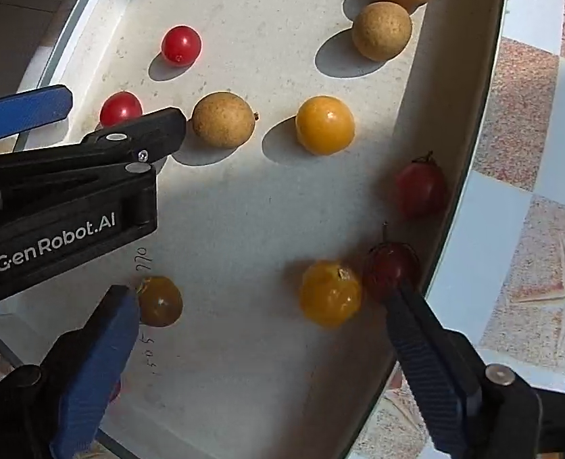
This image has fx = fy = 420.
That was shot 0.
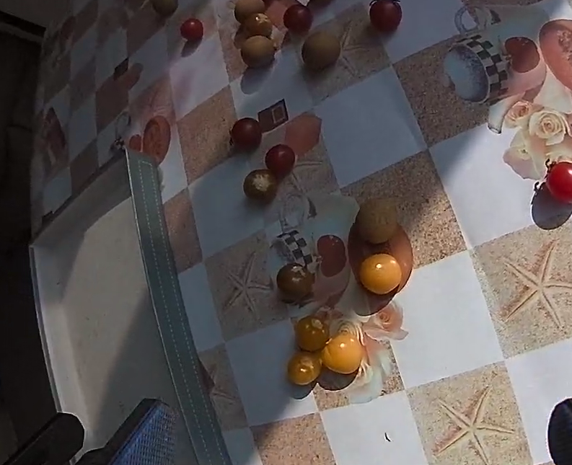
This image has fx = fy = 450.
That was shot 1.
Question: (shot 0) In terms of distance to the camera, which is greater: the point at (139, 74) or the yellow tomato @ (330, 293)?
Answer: I think the point at (139, 74).

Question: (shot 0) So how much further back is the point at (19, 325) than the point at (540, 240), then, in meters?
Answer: The point at (19, 325) sits 0.066 m further back.

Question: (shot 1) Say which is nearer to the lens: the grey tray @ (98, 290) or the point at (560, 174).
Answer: The point at (560, 174) is the nearer one.

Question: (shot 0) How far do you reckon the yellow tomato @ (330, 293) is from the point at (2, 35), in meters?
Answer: Roughly 1.537 m.

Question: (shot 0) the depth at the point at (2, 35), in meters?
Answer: 1.096 m, roughly.

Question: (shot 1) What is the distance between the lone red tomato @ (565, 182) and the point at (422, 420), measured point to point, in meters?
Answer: Roughly 0.160 m.

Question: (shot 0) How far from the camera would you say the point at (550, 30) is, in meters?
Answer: Estimated at 0.148 m.

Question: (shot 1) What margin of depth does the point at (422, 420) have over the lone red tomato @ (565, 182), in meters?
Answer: by 0.042 m

